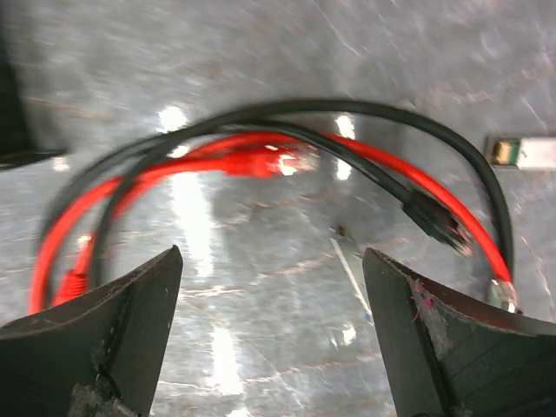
Question: For this image, is the camera closer to the spot at (124,367) or not, when compared with the spot at (22,125)? True or false?
Answer: True

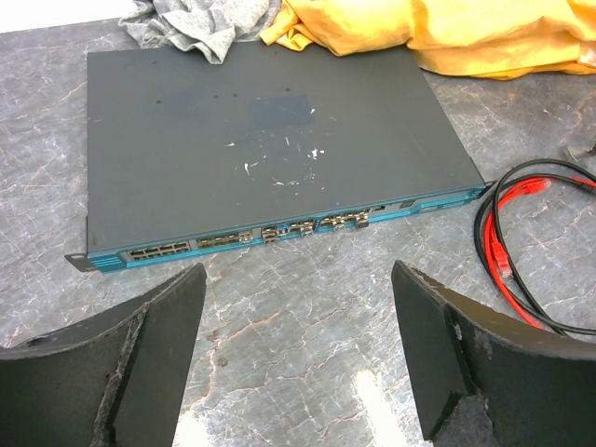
Question: For this image, is the camera closer to the spot at (128,249) or not, when compared with the spot at (150,317)? True or false?
Answer: False

